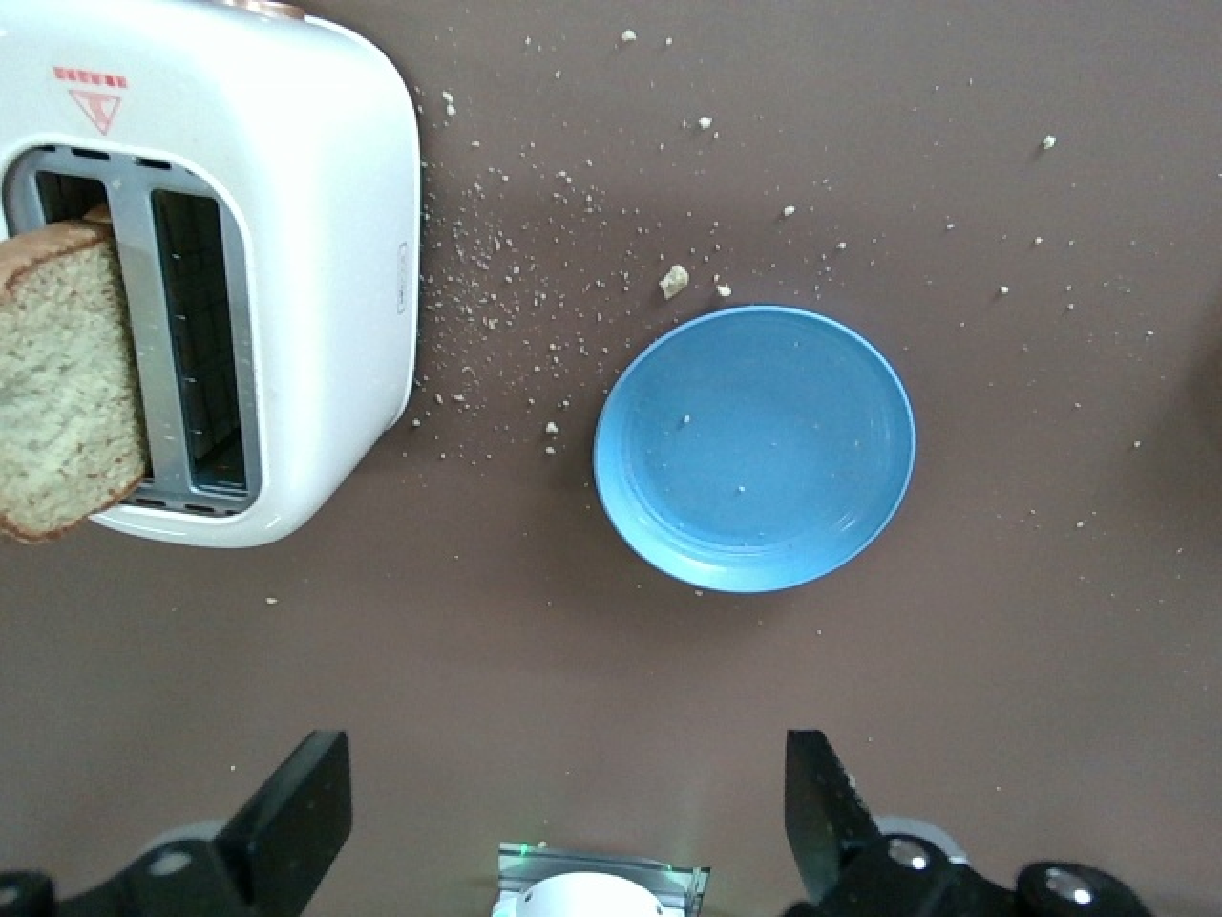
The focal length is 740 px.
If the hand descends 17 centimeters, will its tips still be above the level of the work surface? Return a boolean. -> True.
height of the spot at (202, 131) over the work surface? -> 16.0 centimeters.
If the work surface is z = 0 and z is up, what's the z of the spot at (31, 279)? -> 19.2 centimeters.
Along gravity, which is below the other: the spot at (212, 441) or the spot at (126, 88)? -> The spot at (212, 441).
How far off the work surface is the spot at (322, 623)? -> 0.0 centimeters.
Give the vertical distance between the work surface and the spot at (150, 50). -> 16.0 centimeters.
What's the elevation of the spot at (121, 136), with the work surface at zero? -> 16.1 centimeters.
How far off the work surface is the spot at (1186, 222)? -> 0.0 centimeters.
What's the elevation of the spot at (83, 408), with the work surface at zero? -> 17.8 centimeters.
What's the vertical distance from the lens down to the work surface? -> 43.7 centimeters.
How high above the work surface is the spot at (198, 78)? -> 16.0 centimeters.
